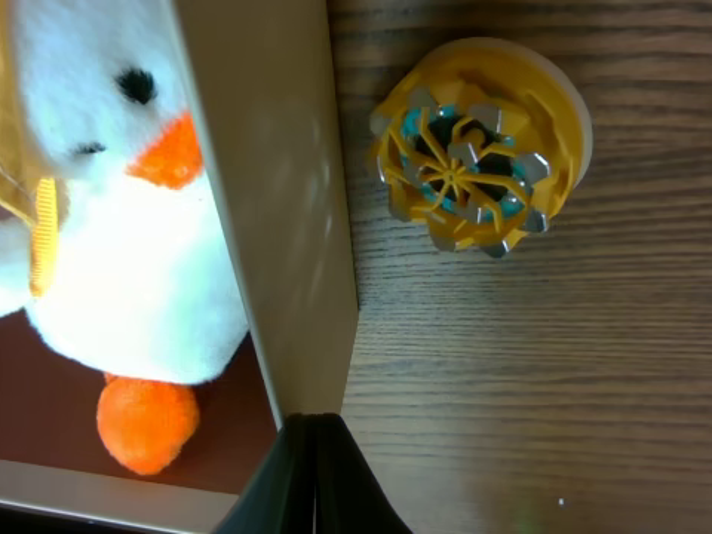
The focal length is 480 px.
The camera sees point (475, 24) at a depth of 5.2 in.
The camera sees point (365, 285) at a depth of 7.3 in.
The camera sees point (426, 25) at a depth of 5.2 in.
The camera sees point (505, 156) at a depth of 4.5 in.
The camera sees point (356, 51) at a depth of 5.4 in.
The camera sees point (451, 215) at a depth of 5.3 in.
